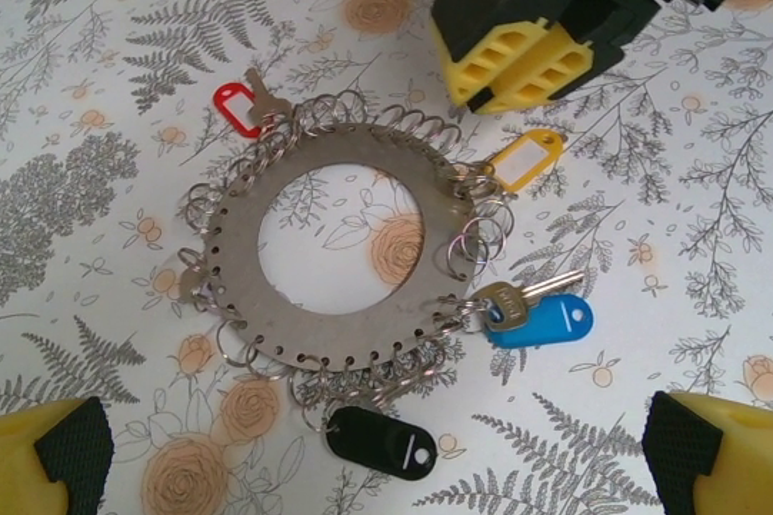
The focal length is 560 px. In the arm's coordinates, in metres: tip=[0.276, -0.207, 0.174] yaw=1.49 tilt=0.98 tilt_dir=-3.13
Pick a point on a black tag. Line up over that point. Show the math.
Black tag: pixel (382, 442)
Where the gripper would land: (426, 490)
Offset right in the image ≈ -0.018 m
Offset up in the image ≈ 0.019 m
Image right, in the arm's axes = (cos(yaw), sin(yaw)) = (cos(1.49), sin(1.49)) = (0.081, 0.997)
Image up, in the arm's axes = (-sin(yaw), cos(yaw)) = (-0.997, 0.081)
Move = offset right × image right + offset up × image up = -0.018 × (0.081, 0.997) + 0.019 × (-0.997, 0.081) = (-0.020, -0.016) m
Goal = tip + move = (0.276, -0.207) + (-0.020, -0.016) = (0.256, -0.223) m
Length of the move = √((-0.020)² + (-0.016)²) = 0.026 m
Already lined up (within 0.02 m)? 0.026 ≥ 0.02, so no
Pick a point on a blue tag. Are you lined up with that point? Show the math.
Blue tag: pixel (539, 321)
Where the gripper would land: (426, 490)
Offset right in the image ≈ 0.055 m
Offset up in the image ≈ 0.067 m
Image right, in the arm's axes = (cos(yaw), sin(yaw)) = (cos(1.49), sin(1.49)) = (0.081, 0.997)
Image up, in the arm's axes = (-sin(yaw), cos(yaw)) = (-0.997, 0.081)
Move = offset right × image right + offset up × image up = 0.055 × (0.081, 0.997) + 0.067 × (-0.997, 0.081) = (-0.062, 0.060) m
Goal = tip + move = (0.276, -0.207) + (-0.062, 0.060) = (0.214, -0.147) m
Length of the move = √((-0.062)² + 0.060²) = 0.086 m
Lined up (within 0.02 m)? 0.086 ≥ 0.02, so no
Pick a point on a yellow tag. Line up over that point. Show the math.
Yellow tag: pixel (527, 160)
Where the gripper would land: (426, 490)
Offset right in the image ≈ 0.063 m
Offset up in the image ≈ 0.154 m
Image right, in the arm's axes = (cos(yaw), sin(yaw)) = (cos(1.49), sin(1.49)) = (0.081, 0.997)
Image up, in the arm's axes = (-sin(yaw), cos(yaw)) = (-0.997, 0.081)
Move = offset right × image right + offset up × image up = 0.063 × (0.081, 0.997) + 0.154 × (-0.997, 0.081) = (-0.148, 0.075) m
Goal = tip + move = (0.276, -0.207) + (-0.148, 0.075) = (0.128, -0.132) m
Length of the move = √((-0.148)² + 0.075²) = 0.166 m
Already lined up (within 0.02 m)? 0.166 ≥ 0.02, so no
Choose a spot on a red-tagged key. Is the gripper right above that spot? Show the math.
Red-tagged key: pixel (236, 108)
Where the gripper would land: (426, 490)
Offset right in the image ≈ -0.102 m
Offset up in the image ≈ 0.209 m
Image right, in the arm's axes = (cos(yaw), sin(yaw)) = (cos(1.49), sin(1.49)) = (0.081, 0.997)
Image up, in the arm's axes = (-sin(yaw), cos(yaw)) = (-0.997, 0.081)
Move = offset right × image right + offset up × image up = -0.102 × (0.081, 0.997) + 0.209 × (-0.997, 0.081) = (-0.217, -0.085) m
Goal = tip + move = (0.276, -0.207) + (-0.217, -0.085) = (0.059, -0.292) m
Length of the move = √((-0.217)² + (-0.085)²) = 0.233 m
Lined up (within 0.02 m)? 0.233 ≥ 0.02, so no
